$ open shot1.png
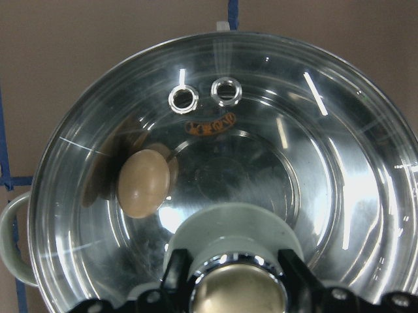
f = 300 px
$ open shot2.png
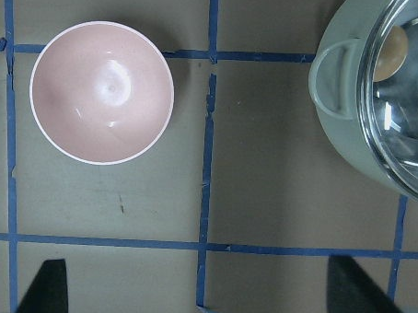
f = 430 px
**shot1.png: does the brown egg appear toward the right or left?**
left

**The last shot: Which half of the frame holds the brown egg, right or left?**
right

